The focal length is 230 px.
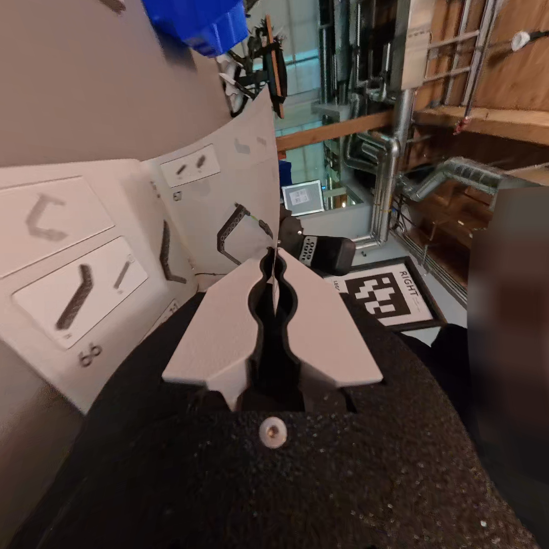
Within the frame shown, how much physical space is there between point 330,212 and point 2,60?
4.248 meters

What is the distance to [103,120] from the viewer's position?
137 millimetres

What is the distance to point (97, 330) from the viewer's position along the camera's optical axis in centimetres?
10.5

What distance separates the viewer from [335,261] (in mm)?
266

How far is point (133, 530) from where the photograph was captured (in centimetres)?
3.8

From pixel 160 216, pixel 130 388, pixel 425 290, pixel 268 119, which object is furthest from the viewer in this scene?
pixel 425 290

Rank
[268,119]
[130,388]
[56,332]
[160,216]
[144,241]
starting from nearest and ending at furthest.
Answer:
[130,388] < [56,332] < [268,119] < [144,241] < [160,216]

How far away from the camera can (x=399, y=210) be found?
12.850 feet

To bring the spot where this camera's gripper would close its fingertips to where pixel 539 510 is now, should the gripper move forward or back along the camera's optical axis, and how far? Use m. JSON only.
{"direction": "forward", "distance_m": 0.053}

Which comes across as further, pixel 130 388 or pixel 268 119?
pixel 268 119

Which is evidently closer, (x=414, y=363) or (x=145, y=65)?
(x=414, y=363)

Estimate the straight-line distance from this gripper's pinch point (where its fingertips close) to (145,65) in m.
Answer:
0.217

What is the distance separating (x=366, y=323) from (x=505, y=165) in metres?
3.712

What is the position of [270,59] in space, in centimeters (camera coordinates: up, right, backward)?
(203.0, -3.4, -217.3)

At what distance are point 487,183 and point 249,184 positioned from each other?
2.796 metres

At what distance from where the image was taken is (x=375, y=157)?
11.928 feet

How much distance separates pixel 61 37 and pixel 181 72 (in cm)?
24.0

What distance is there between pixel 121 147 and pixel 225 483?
0.604 feet

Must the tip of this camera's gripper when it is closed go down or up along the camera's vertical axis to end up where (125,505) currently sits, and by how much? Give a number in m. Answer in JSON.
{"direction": "down", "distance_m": 0.055}

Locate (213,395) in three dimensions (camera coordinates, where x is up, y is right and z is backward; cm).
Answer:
(-3.2, -1.6, -6.0)

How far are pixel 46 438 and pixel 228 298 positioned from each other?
75mm

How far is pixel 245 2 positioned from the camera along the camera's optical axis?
77.9 centimetres

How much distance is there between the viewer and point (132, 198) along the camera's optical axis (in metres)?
0.146

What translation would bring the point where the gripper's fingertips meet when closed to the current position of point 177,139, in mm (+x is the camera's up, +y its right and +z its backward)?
(129, -103, -92)

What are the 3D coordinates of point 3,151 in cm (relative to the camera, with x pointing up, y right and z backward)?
(4.4, -9.6, -8.2)

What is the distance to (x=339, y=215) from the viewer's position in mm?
4114

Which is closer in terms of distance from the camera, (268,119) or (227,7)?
(268,119)
